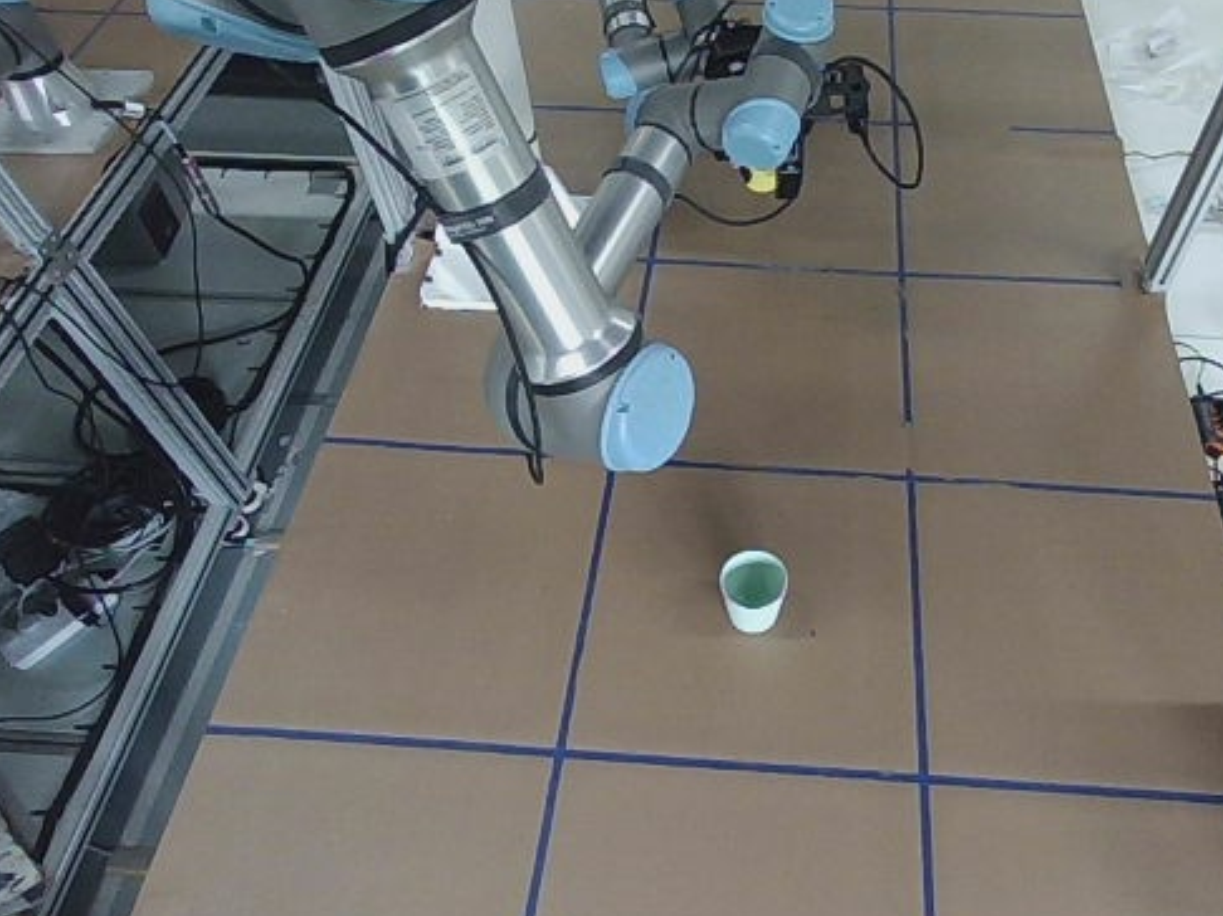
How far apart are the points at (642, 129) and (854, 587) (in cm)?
58.8
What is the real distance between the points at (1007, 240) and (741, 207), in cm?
44.1
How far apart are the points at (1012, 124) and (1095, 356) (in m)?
0.582
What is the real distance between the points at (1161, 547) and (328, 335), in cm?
218.1
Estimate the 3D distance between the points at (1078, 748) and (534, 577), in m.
0.664
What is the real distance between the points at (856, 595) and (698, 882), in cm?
37.8
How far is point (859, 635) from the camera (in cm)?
110.4
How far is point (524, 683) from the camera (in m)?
1.073
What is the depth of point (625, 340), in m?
0.798
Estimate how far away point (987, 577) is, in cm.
114.9
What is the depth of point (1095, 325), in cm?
140.3
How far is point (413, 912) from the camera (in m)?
0.930
